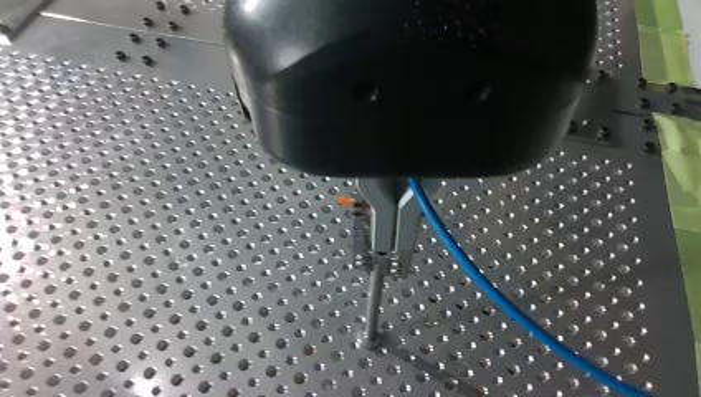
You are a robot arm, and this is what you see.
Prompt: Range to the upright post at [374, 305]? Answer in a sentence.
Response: I'd estimate 31.1 centimetres.

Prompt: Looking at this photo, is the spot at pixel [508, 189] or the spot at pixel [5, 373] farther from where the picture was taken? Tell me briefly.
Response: Farther: the spot at pixel [508, 189]

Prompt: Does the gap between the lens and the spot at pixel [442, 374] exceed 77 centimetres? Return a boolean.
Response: false

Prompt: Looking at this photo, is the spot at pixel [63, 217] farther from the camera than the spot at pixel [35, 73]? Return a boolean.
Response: false

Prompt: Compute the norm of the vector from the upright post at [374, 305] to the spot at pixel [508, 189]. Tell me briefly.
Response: Around 19.1 centimetres.

